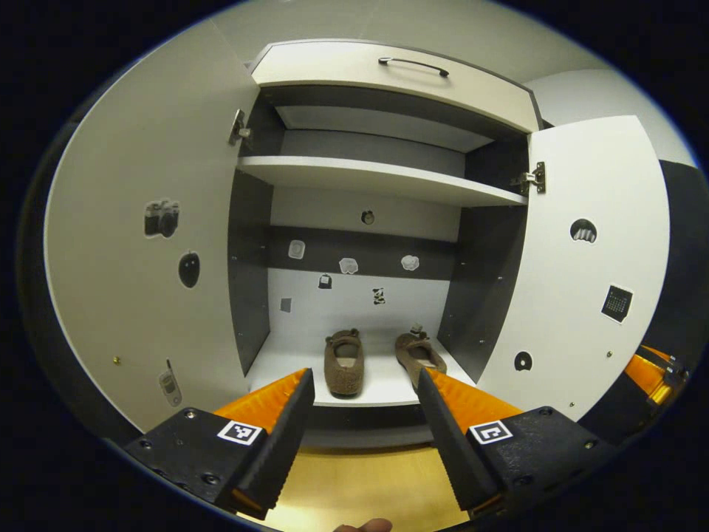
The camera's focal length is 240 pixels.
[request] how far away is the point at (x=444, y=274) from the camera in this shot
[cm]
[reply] About 61.7 cm
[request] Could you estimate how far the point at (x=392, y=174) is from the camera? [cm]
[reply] About 31.3 cm
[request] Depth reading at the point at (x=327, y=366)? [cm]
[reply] About 40.8 cm
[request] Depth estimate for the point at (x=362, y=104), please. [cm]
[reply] About 33.7 cm
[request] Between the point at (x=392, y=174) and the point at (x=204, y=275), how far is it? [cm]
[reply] About 28.8 cm
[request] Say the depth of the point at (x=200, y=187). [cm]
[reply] About 19.5 cm
